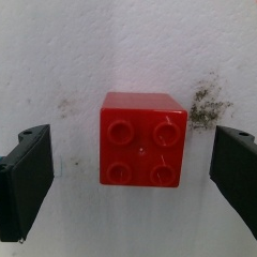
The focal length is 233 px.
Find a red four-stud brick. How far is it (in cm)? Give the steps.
Pixel: (142, 139)
Endpoints: (100, 138), (184, 140)
Apparent span = sqrt((184 - 100)**2 + (140 - 138)**2) = 84 px
Actual span ~ 3.2 cm
Distance from the camera = focal length * actual span / apparent span = 233 * 3.2 / 84 = 8.9 cm
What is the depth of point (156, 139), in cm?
8.7
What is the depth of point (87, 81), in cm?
11.8
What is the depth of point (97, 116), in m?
0.123
